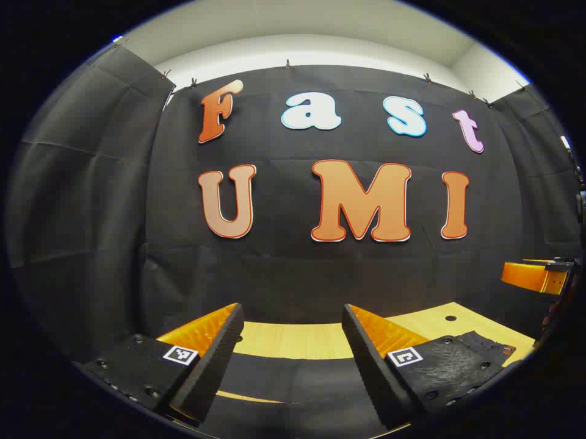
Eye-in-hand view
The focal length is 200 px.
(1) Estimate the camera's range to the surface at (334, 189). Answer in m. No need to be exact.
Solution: 0.66 m
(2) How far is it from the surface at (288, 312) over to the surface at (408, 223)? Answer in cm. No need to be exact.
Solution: 60 cm
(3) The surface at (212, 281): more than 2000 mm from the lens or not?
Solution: No
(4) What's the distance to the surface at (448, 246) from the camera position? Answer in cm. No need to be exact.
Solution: 58 cm
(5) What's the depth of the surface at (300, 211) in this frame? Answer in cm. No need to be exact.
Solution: 69 cm
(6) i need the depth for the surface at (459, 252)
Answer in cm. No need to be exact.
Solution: 57 cm
